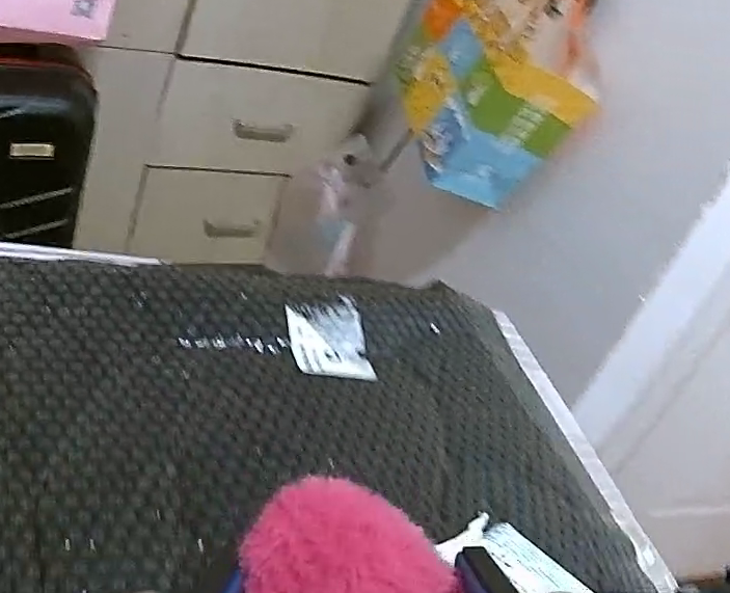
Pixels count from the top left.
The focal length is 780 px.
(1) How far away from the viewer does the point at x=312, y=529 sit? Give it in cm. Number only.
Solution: 13.8
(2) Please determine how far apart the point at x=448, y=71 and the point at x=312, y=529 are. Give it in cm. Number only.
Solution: 86.2
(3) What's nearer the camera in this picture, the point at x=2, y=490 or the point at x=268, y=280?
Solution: point at x=2, y=490
